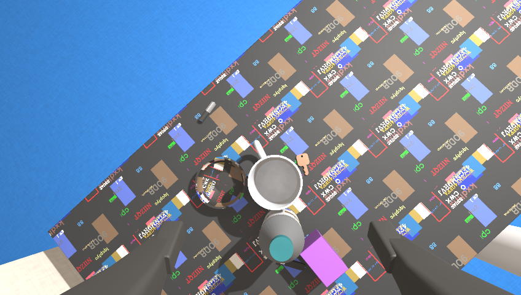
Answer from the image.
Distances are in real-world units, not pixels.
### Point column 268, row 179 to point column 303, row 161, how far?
Approximately 7.3 centimetres

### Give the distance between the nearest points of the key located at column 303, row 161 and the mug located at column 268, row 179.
Approximately 0.9 centimetres

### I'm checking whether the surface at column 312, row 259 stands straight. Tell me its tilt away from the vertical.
Approximately 90 deg

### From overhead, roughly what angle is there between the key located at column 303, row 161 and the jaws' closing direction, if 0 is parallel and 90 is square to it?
Approximately 76 deg

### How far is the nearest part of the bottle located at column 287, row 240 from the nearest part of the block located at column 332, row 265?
Approximately 1.3 centimetres

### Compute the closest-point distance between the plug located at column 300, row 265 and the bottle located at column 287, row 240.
Approximately 2.6 centimetres

